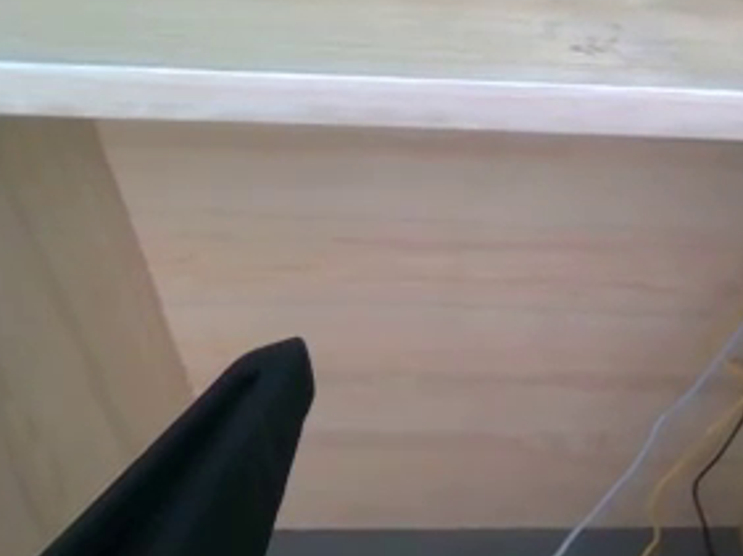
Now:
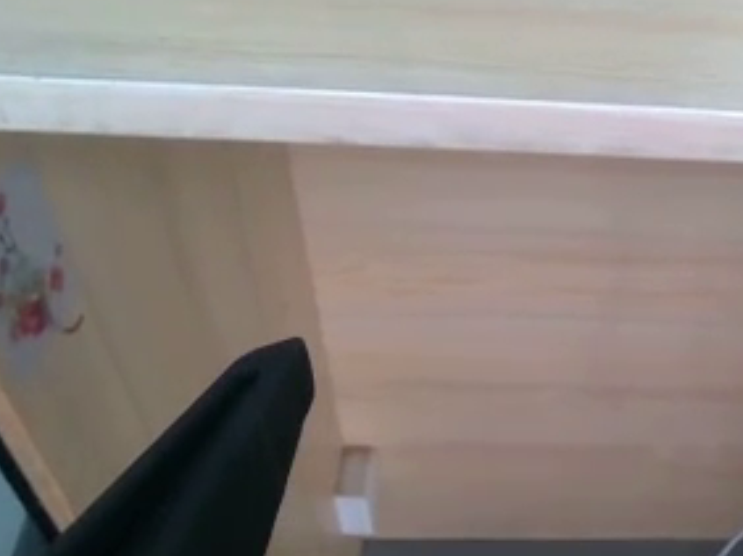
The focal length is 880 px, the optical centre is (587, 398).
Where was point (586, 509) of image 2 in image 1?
[460, 498]
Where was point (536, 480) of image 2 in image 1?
[405, 469]
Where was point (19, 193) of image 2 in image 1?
out of view
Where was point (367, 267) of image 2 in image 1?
[196, 255]
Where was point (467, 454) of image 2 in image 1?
[331, 443]
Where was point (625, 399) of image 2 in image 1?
[480, 386]
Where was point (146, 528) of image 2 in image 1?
on the gripper
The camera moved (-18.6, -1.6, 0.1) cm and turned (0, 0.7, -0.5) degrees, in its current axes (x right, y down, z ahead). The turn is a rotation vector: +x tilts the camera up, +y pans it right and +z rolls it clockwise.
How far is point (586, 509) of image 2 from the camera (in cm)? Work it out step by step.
Same point in image 1: (460, 498)
Lens distortion: small
Without the rotation = (460, 498) rotated by (0, -0.7, 0.5) degrees = (448, 497)
Parallax in x = 448 - 586 = -138 px
Pixels from centre = 448 - 587 = -139 px
Depth = (focal length * move right - pixels from centre * move ahead) / parallax = (880 * (-18.6) - (-139) * 0.1) / (-138) = (-16368 - (-13.9)) / (-138) = -16354.1 / (-138) = 118.5 cm
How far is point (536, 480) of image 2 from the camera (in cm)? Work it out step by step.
Same point in image 1: (405, 469)
Lens distortion: small
Without the rotation = (405, 469) rotated by (0, -0.7, 0.5) degrees = (393, 468)
Parallax in x = 393 - 536 = -143 px
Pixels from centre = 393 - 587 = -194 px
Depth = (focal length * move right - pixels from centre * move ahead) / parallax = (880 * (-18.6) - (-194) * 0.1) / (-143) = (-16368 - (-19.4)) / (-143) = -16348.6 / (-143) = 114.3 cm
